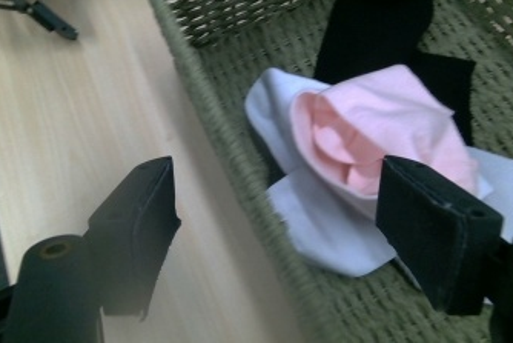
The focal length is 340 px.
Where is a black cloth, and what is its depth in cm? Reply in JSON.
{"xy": [381, 13], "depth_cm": 27.7}
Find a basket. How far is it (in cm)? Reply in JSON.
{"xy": [243, 20], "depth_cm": 28.4}
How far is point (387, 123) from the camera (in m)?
0.195
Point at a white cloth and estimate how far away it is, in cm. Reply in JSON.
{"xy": [338, 240], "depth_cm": 21.4}
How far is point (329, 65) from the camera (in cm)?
27.1
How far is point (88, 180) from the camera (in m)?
0.268
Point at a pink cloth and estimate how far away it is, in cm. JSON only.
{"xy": [377, 116], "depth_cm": 19.6}
